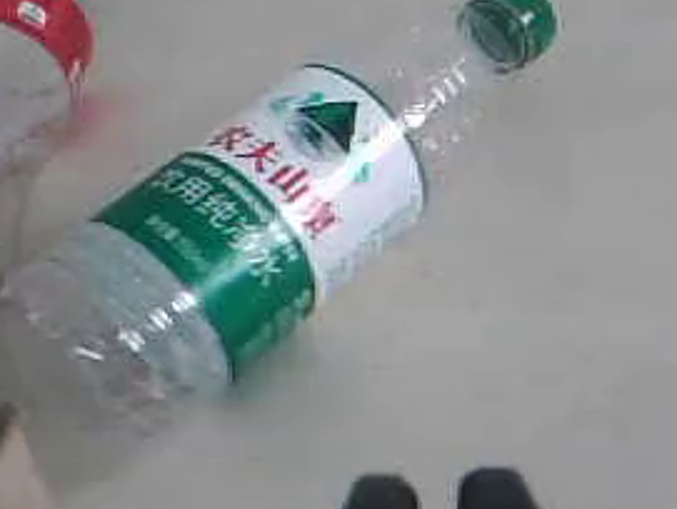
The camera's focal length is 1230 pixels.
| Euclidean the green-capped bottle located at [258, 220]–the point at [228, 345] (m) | 0.04 |
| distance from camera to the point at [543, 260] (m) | 0.40 |
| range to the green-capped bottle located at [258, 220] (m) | 0.36 |
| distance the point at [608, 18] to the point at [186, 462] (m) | 0.27 |
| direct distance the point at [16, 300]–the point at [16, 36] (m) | 0.16 |
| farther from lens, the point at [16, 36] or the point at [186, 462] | point at [16, 36] |
